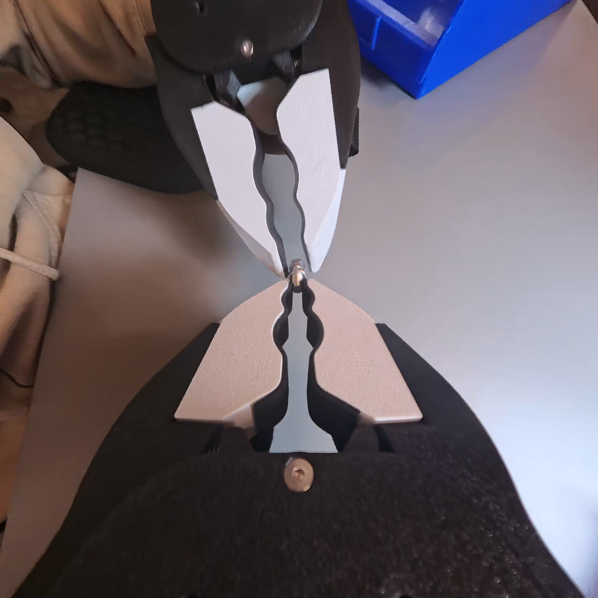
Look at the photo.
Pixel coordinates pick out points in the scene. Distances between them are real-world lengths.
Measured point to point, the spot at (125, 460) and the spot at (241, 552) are 0.033 m apart.
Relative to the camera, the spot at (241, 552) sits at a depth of 0.040 m.
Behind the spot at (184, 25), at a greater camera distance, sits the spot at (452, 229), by 0.105 m.
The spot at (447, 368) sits 0.179 m from the camera.
